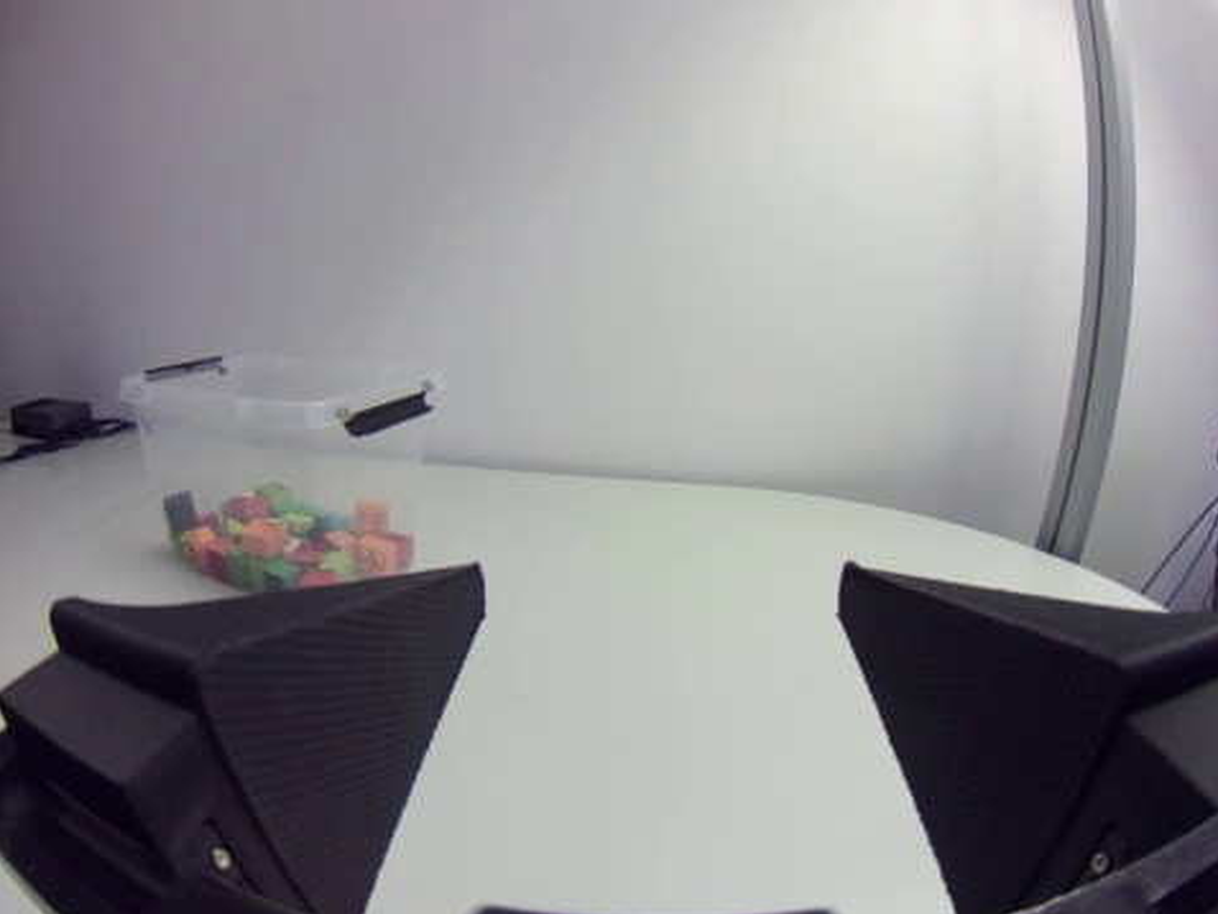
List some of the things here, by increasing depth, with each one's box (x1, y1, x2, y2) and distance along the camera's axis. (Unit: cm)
1. clear plastic container: [120, 355, 439, 590], 33.7 cm
2. colored wooden block: [222, 495, 271, 523], 35.3 cm
3. colored wooden block: [240, 518, 291, 559], 35.7 cm
4. colored wooden block: [263, 559, 301, 592], 36.6 cm
5. colored wooden block: [163, 490, 197, 534], 37.7 cm
6. colored wooden block: [199, 539, 232, 582], 38.1 cm
7. colored wooden block: [355, 500, 388, 536], 41.6 cm
8. colored wooden block: [352, 536, 398, 577], 42.5 cm

